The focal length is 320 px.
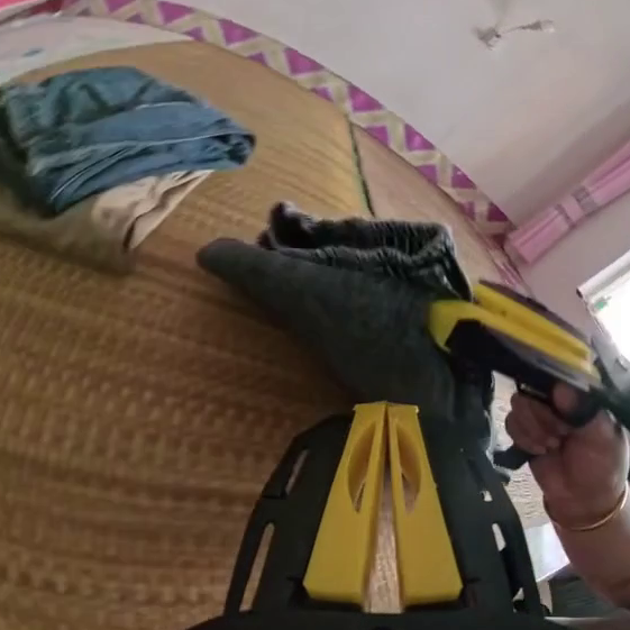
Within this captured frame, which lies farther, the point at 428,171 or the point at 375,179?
the point at 428,171

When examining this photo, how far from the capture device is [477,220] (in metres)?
3.020

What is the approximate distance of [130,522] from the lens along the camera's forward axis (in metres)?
0.234

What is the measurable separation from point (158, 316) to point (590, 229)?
340.6 centimetres

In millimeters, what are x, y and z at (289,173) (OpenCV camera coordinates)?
(-88, -416, 919)

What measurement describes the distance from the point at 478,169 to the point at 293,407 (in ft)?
10.383

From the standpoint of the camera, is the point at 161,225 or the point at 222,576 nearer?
the point at 222,576

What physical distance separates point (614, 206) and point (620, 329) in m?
1.213

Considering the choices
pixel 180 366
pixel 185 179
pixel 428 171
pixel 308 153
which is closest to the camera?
pixel 180 366

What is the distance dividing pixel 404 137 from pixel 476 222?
1.165 metres

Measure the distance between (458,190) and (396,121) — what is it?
0.910m

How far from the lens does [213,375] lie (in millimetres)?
392

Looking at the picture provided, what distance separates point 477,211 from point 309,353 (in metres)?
3.182

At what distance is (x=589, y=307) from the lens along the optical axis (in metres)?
2.145

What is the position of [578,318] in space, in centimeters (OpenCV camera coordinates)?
(229.2, -11.5, 219.4)

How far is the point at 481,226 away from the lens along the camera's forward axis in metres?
3.043

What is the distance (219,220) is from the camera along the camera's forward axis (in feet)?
1.970

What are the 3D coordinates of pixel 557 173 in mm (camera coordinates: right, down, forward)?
(2260, -1611, 2492)

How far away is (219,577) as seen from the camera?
23.0cm

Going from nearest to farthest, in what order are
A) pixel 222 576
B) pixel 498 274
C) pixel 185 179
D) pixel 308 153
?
pixel 222 576 → pixel 185 179 → pixel 308 153 → pixel 498 274

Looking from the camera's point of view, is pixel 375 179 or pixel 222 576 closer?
pixel 222 576

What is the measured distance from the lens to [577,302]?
7.367ft

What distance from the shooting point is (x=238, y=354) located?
43.3cm
